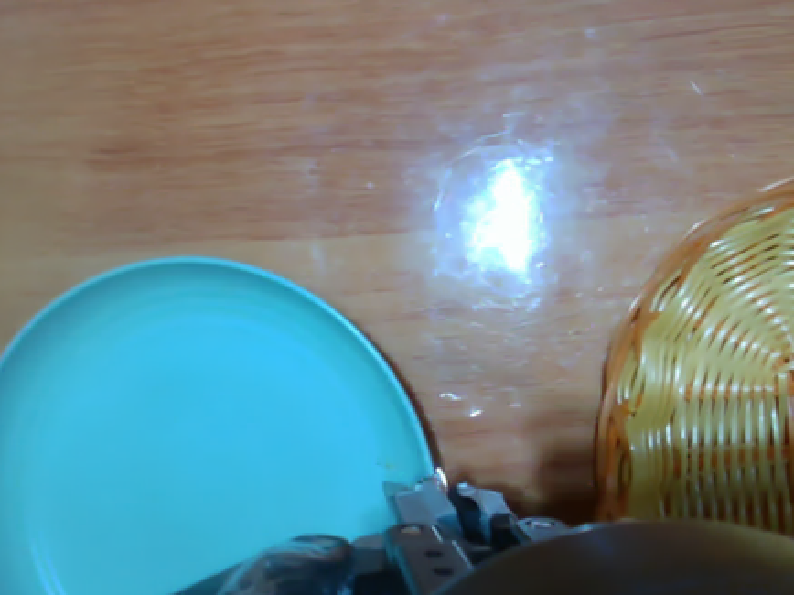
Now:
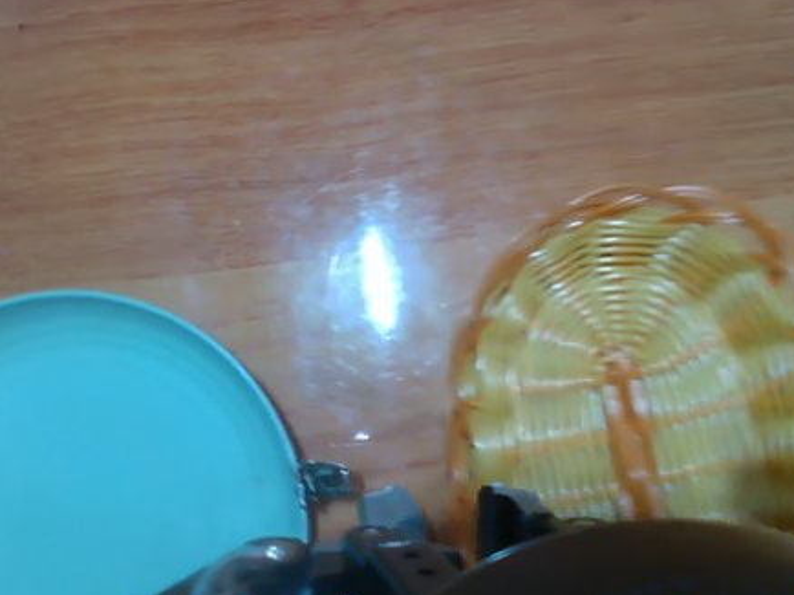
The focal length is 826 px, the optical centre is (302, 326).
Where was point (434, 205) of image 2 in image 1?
[595, 176]
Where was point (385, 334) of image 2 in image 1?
[528, 317]
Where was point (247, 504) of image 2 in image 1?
[365, 486]
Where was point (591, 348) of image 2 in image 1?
[773, 353]
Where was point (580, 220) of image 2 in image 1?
[772, 207]
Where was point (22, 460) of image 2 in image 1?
[142, 419]
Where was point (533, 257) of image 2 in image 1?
[713, 246]
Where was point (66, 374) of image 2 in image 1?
[187, 336]
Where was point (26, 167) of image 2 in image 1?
[155, 117]
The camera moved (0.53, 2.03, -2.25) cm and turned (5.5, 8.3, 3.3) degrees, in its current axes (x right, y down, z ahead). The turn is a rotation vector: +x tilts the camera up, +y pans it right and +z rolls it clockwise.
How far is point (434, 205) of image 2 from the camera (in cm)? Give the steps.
Same point in image 1: (595, 176)
Lens distortion: small
With the camera's turn undone = (595, 176) rotated by (-5.5, -8.3, -3.3) degrees = (457, 249)
Shift in y = 249 − 205 = 44 px
Pixels from centre = 249 − 326 = -77 px
Depth = (focal length × move down − pixels from centre × move ahead) ÷ shift = (826 × 2.03 − (-77) × (-2.25)) ÷ 44 = (1676.78 − 173.25) ÷ 44 = 1503.53 ÷ 44 = 34.2 cm
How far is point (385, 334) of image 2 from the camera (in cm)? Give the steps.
Same point in image 1: (528, 317)
Lens distortion: small
With the camera's turn undone = (528, 317) rotated by (-5.5, -8.3, -3.3) degrees = (405, 386)
Shift in y = 386 − 334 = 52 px
Pixels from centre = 386 − 326 = 60 px
Depth = (focal length × move down − pixels from centre × move ahead) ÷ shift = (826 × 2.03 − 60 × (-2.25)) ÷ 52 = (1676.78 − (-135)) ÷ 52 = 1811.78 ÷ 52 = 34.8 cm
